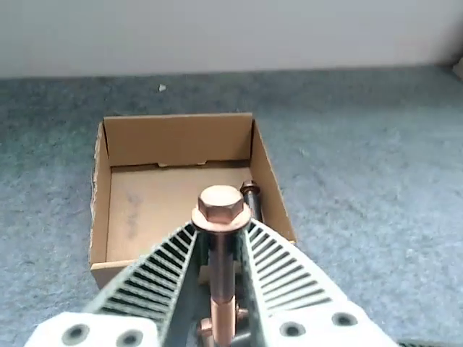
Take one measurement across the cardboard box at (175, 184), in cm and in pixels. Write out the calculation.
Physical size ≈ 15.9 cm
Opposite edges: (91, 205), (269, 162)
Size in pixels = sqrt((269 - 91)^2 + (205 - 162)^2) = 183 px
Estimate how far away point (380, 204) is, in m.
0.354
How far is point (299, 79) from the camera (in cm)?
48.8
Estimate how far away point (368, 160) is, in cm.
39.5
